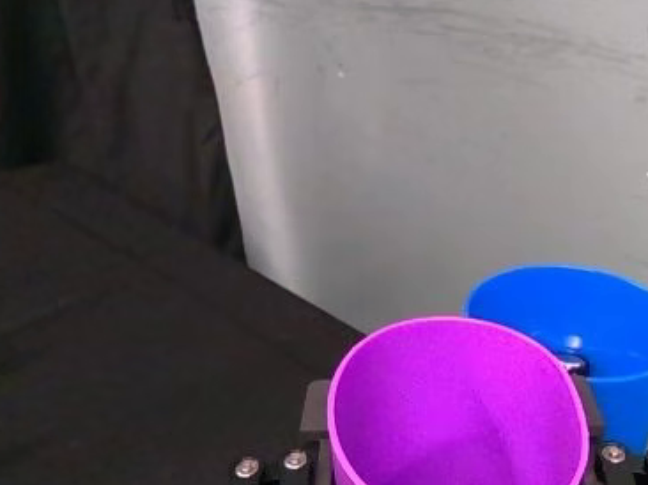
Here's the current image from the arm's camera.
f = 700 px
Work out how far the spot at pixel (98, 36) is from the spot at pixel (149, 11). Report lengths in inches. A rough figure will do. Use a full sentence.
Measured point to point, the spot at pixel (98, 36) and the spot at pixel (149, 11) are 3 inches apart.
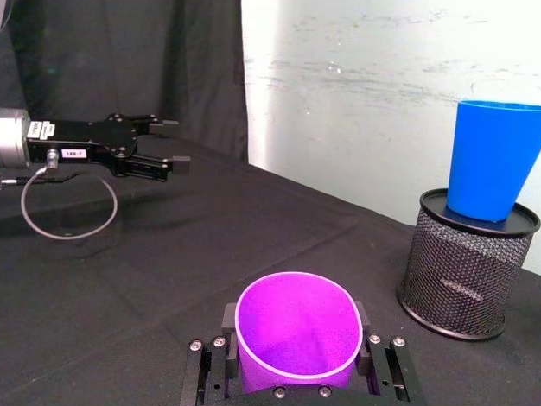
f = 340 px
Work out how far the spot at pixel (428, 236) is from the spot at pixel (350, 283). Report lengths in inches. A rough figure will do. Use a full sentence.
Measured point to point, the spot at pixel (428, 236) and the spot at pixel (350, 283) are 4 inches apart.
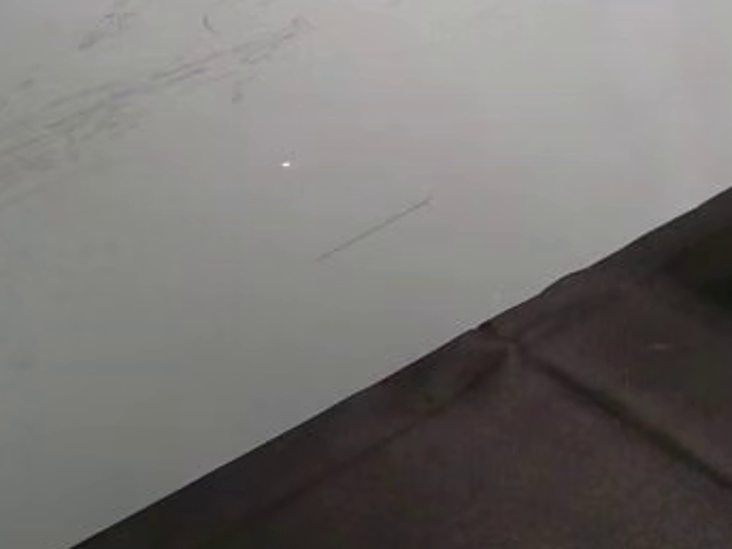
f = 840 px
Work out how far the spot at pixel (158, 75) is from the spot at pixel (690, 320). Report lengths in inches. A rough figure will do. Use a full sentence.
Measured point to point, the spot at pixel (158, 75) and the spot at pixel (690, 320) are 17 inches apart.
